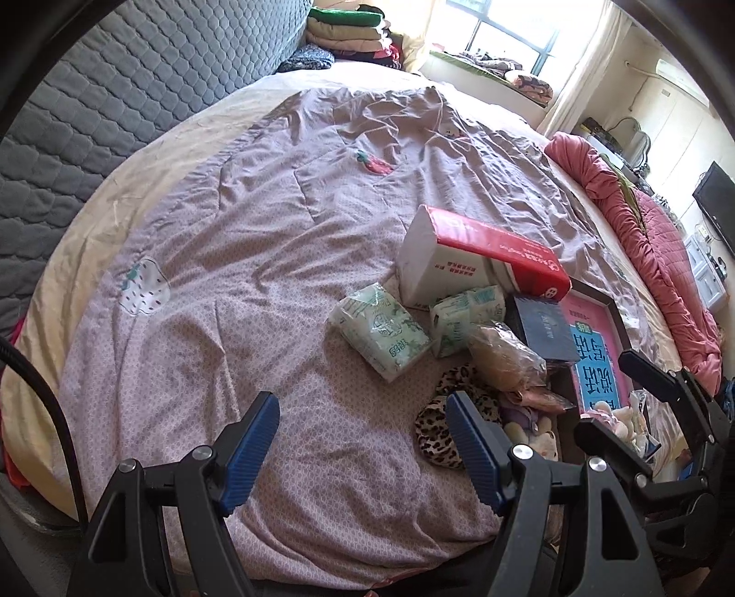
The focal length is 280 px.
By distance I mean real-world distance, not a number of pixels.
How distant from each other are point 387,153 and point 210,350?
441mm

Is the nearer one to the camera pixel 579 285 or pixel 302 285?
pixel 302 285

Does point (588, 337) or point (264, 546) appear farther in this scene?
point (588, 337)

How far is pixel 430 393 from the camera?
0.774ft

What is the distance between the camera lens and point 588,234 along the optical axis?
0.53 m

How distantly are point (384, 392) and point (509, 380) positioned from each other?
102 mm

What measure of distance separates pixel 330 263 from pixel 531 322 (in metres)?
0.20

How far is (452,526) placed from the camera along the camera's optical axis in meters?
0.17

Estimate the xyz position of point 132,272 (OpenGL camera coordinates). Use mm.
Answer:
(-218, 46, -197)

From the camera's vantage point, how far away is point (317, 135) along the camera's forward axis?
0.41 meters

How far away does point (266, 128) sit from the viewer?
0.39m

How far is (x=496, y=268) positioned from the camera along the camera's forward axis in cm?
23.4

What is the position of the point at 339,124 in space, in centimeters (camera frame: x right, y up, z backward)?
(-5.2, 39.7, -46.7)

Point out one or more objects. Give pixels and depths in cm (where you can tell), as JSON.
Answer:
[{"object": "lilac quilt", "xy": [275, 229], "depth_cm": 28.1}, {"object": "leopard-print scrunchie", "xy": [440, 429]}, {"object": "pink blanket", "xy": [643, 239]}, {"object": "red-and-white tissue box", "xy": [477, 261], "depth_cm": 22.9}]

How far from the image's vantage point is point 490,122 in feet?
2.77

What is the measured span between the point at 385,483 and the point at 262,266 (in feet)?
0.72

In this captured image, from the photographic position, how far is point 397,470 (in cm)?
18.8

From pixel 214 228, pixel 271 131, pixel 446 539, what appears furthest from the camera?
pixel 271 131
